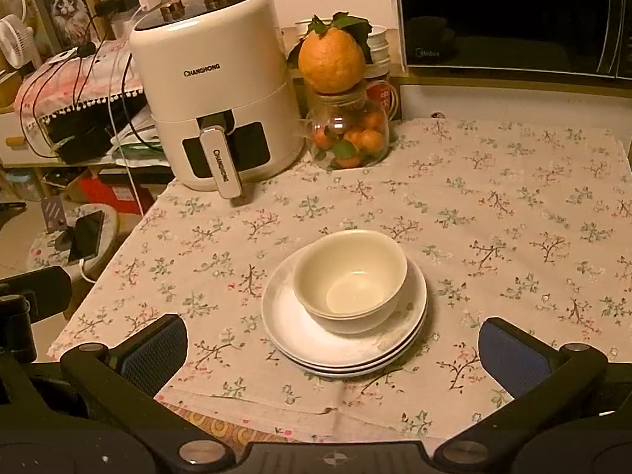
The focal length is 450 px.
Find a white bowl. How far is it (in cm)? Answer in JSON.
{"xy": [349, 276], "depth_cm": 49.2}
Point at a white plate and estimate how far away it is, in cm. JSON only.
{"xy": [295, 333], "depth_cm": 45.7}
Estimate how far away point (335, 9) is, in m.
1.008
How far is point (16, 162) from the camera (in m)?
1.243
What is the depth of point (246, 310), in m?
0.521
